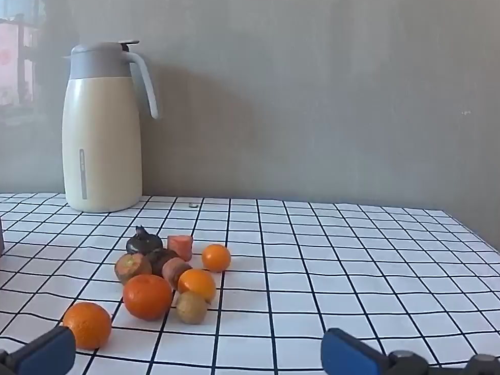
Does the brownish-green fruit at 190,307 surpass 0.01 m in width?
yes

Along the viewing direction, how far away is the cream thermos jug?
0.551 m

